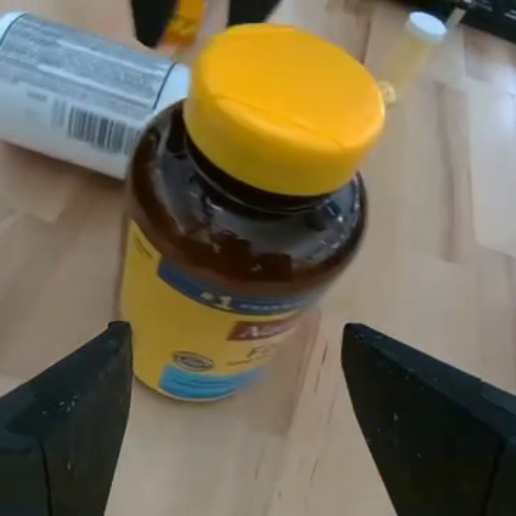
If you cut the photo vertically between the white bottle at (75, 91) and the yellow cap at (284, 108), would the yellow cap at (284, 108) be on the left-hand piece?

no

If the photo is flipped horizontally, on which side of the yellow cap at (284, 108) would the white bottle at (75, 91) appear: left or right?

right

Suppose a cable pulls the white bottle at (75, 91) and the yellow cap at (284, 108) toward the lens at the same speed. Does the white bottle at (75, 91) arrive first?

no

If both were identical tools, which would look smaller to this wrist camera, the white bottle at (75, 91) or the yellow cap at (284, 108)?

the white bottle

